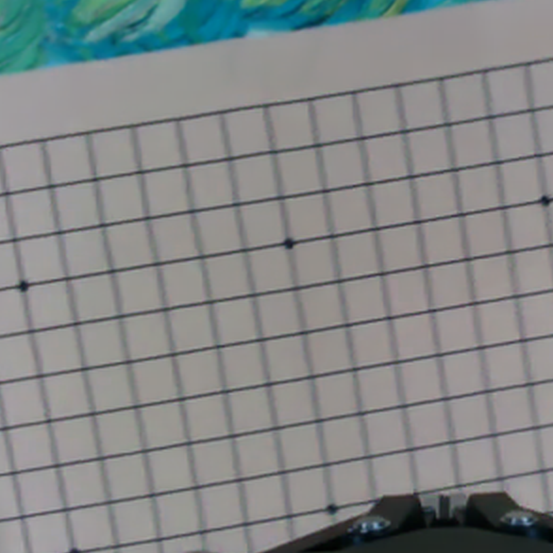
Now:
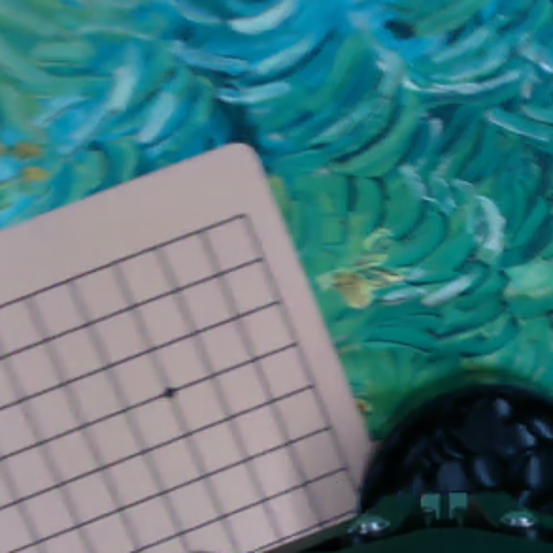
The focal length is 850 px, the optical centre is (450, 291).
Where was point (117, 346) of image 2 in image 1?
[510, 145]
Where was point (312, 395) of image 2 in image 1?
out of view
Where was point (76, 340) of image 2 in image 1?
[474, 131]
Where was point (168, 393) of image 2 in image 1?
[544, 201]
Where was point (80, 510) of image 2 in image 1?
[435, 296]
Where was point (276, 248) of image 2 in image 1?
out of view
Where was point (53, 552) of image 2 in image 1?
[400, 331]
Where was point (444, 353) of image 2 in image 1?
out of view
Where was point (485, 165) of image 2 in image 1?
out of view
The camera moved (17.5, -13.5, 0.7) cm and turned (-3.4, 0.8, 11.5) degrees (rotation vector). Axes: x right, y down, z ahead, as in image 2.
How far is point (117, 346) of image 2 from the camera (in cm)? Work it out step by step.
In image 1: (510, 145)
Lens distortion: small
Corrected for the turn = (510, 145) rotated by (3.4, -0.8, -11.5) degrees = (463, 85)
Disparity in x = 463 - 117 = 346 px
Pixels from centre = 463 - 450 = 13 px
Depth = (focal length * move right - pixels from centre * move ahead) / disparity = (850 * 17.5 - 13 * 0.7) / 346 = (14875 - 9.1) / 346 = 14865.9 / 346 = 43.0 cm
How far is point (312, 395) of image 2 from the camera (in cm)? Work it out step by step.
In image 1: out of view, so can't triangulate
Depth ~ 44.5 cm
